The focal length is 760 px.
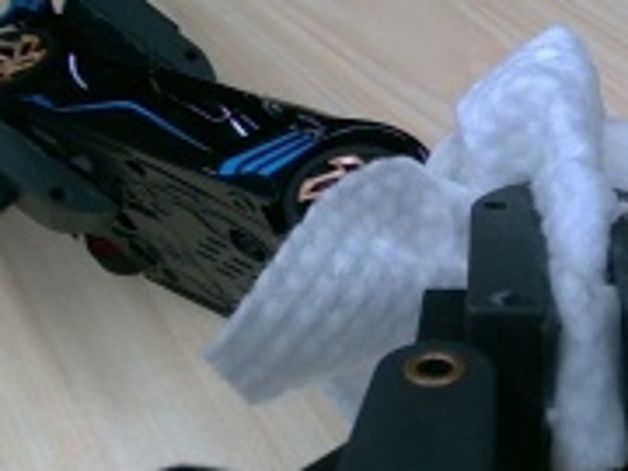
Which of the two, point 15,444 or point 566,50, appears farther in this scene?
point 15,444

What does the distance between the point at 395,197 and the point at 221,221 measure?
0.065 meters

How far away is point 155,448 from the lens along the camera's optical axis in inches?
7.24

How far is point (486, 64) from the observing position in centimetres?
23.4

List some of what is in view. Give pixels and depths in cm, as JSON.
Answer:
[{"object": "white wipe", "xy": [570, 193], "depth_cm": 9.2}]

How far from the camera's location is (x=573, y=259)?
0.086 metres

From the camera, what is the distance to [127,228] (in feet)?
0.628

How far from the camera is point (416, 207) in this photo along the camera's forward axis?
0.099 metres

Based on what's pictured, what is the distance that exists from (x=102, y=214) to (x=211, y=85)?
0.037m

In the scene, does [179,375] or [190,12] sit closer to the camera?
[179,375]

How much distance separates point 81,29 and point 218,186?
0.216ft

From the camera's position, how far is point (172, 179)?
0.156m

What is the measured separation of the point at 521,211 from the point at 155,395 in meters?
0.123

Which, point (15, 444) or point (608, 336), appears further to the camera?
point (15, 444)

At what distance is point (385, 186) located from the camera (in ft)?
0.322

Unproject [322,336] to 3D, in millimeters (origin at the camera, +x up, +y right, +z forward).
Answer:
(-13, 2, 99)

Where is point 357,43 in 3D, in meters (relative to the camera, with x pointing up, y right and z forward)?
(0.065, 0.015, 0.256)

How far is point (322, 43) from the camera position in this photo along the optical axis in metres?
0.260
